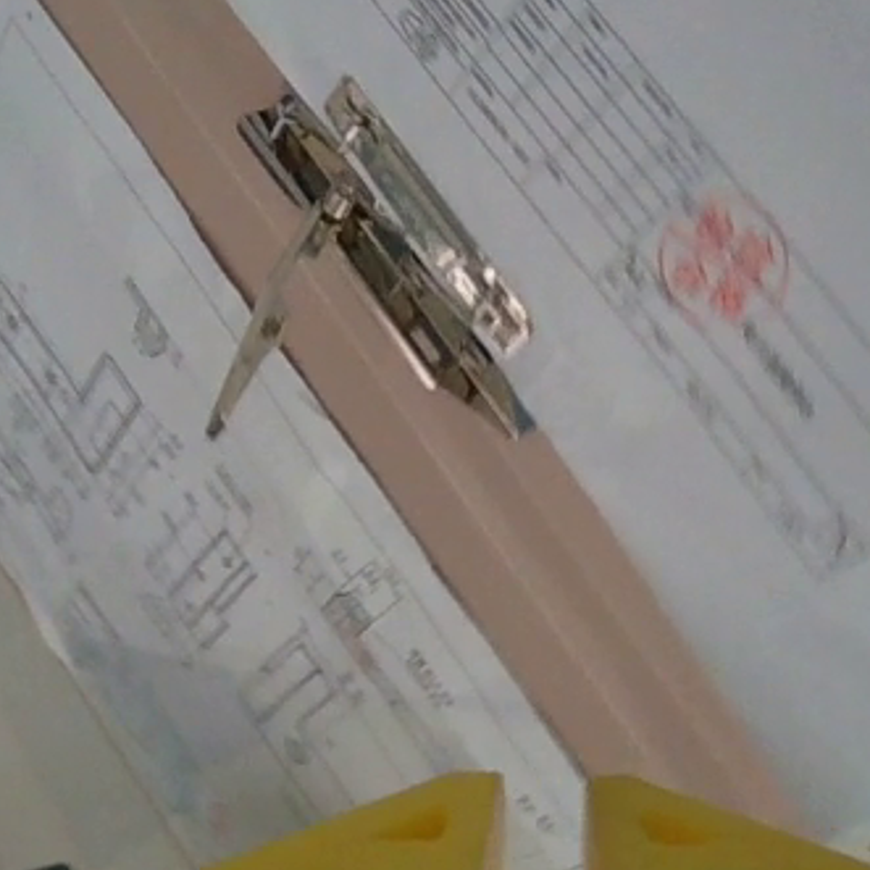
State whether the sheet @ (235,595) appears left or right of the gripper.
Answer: left
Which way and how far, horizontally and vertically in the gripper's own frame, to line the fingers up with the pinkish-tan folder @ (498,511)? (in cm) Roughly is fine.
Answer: 1 centimetre to the left / 5 centimetres down
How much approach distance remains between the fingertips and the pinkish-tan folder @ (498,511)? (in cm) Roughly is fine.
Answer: 14 centimetres
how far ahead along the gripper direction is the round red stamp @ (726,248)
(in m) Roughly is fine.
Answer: 0.11 metres
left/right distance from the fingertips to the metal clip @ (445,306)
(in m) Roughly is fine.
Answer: 0.02 metres to the left
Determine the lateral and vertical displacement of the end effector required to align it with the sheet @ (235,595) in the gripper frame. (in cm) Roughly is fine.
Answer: 9 centimetres to the left, then 11 centimetres down
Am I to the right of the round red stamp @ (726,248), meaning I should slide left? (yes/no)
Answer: no
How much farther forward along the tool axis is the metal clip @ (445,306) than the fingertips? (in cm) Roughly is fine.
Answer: 15 centimetres
